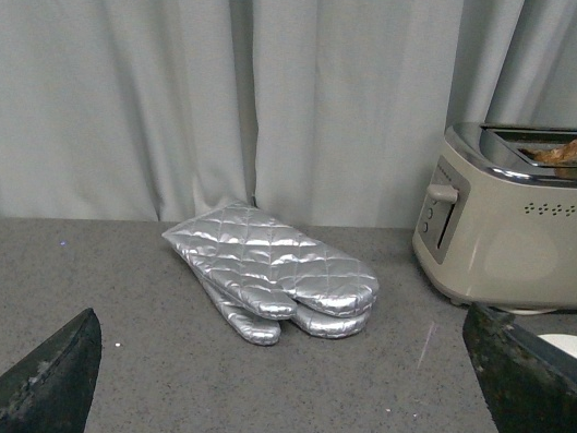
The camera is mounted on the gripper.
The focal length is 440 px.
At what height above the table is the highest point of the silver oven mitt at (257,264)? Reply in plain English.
Measured up from the table, the highest point of the silver oven mitt at (257,264) is at 5.0 centimeters.
